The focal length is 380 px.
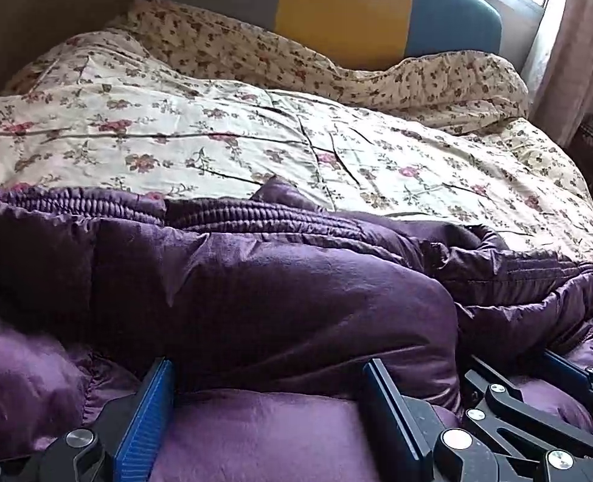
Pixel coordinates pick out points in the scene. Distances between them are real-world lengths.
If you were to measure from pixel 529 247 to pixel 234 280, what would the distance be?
0.349m

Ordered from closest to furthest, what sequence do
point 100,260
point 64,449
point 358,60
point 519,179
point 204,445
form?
point 64,449 → point 204,445 → point 100,260 → point 519,179 → point 358,60

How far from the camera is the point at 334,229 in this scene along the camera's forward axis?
0.523 feet

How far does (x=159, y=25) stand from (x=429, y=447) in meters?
0.965

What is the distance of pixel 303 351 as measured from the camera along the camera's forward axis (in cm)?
12.1

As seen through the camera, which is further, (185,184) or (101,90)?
(101,90)

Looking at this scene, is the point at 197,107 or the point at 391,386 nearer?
the point at 391,386

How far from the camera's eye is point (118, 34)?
68.7 cm

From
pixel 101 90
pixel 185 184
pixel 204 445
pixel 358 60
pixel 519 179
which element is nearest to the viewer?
pixel 204 445

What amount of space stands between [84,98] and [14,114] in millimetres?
78

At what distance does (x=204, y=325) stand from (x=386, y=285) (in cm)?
6.6

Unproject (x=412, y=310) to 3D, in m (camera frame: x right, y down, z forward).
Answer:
(0.043, 0.025, 0.133)

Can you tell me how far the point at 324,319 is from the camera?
0.408 feet

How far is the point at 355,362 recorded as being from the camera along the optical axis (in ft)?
0.396

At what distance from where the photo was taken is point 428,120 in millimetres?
980

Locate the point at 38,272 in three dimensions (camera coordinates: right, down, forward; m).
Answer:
(-0.093, 0.010, 0.112)

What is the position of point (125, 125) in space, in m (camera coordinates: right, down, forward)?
(-0.153, -0.108, 0.305)

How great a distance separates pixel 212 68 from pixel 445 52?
68.2cm

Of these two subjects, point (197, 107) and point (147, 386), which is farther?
point (197, 107)

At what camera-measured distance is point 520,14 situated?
3.672ft

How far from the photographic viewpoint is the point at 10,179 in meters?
0.219

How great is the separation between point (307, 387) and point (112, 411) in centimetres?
6.4

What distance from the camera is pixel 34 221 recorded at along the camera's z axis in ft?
0.369
